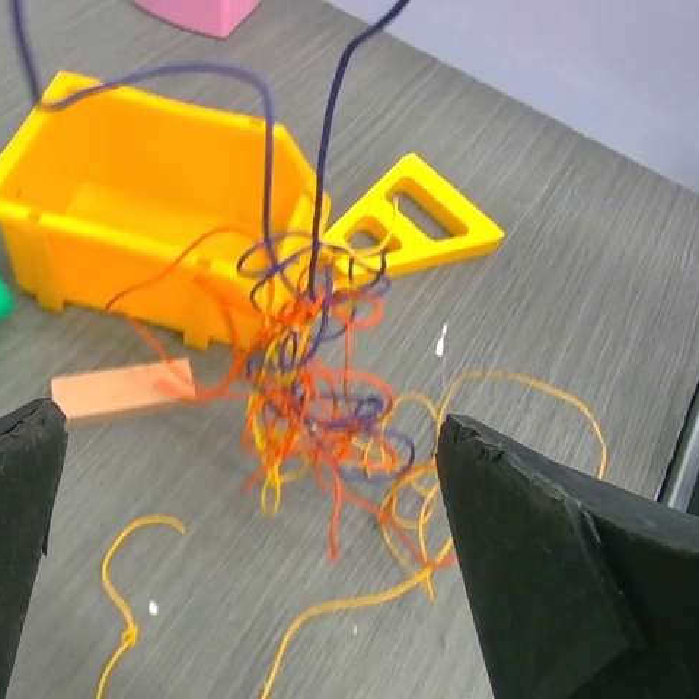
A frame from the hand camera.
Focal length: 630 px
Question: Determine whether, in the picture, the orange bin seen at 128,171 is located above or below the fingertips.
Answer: above

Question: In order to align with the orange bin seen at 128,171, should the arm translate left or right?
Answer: left

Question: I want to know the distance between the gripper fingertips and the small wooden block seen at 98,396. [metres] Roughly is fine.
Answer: 0.21 m

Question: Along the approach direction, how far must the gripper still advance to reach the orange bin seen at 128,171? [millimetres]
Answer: 277 mm

